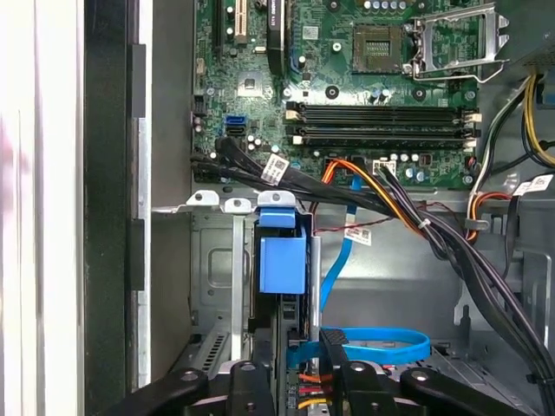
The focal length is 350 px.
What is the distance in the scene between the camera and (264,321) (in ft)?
0.546

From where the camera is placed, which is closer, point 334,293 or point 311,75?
point 311,75

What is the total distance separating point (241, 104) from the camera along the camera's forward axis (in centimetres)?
29.9

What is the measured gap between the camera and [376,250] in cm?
31.7

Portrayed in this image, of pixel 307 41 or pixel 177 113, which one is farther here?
pixel 307 41

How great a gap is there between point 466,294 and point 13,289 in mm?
403

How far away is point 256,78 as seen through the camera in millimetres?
298

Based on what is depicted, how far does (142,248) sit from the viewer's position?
0.151m

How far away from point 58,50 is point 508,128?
1.102ft

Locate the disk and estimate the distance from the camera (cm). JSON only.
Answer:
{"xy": [284, 264], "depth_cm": 16.1}

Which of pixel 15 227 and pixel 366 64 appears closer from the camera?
pixel 366 64

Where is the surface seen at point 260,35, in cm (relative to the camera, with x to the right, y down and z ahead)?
(-1.3, -15.2, 29.5)

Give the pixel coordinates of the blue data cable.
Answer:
[373,342]

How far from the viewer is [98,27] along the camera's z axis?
0.469 feet

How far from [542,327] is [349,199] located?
0.482 ft

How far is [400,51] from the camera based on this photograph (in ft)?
0.960

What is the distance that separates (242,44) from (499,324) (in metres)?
0.280

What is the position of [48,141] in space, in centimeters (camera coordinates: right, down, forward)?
(-9.4, -2.9, 14.1)

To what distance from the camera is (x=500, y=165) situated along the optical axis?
0.303 meters
